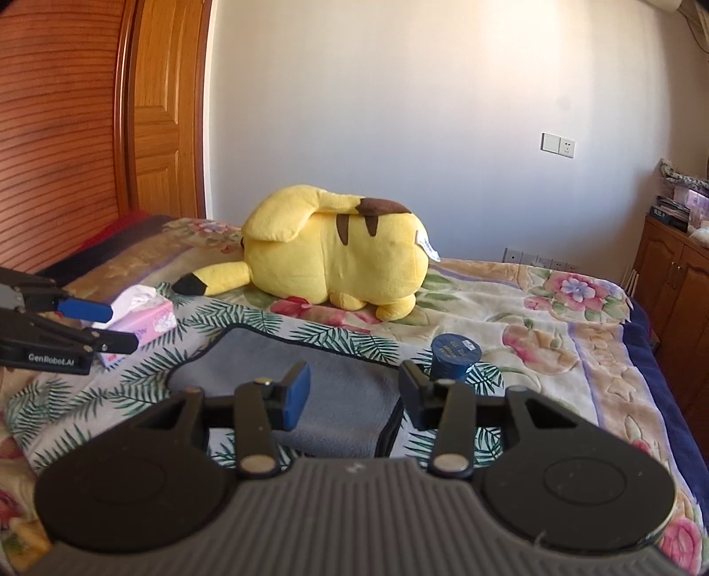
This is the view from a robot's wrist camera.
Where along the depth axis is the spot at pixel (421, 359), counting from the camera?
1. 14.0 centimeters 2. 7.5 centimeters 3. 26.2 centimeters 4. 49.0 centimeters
4

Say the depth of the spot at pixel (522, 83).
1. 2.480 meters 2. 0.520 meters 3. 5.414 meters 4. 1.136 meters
4

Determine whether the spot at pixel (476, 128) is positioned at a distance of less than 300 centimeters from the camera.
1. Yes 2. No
1

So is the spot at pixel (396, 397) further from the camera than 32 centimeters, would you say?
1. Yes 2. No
1

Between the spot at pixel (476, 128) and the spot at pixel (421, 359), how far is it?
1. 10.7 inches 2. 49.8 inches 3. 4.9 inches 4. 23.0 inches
2

